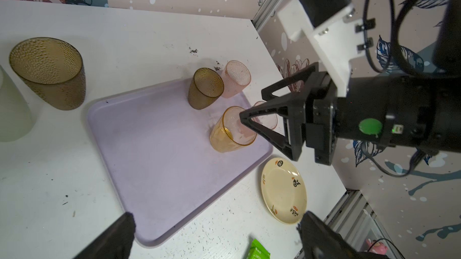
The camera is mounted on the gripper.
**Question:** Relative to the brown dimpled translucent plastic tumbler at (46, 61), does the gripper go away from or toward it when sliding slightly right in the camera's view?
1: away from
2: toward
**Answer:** 1

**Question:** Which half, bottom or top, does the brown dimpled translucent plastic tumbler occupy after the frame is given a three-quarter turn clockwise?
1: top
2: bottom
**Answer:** 2

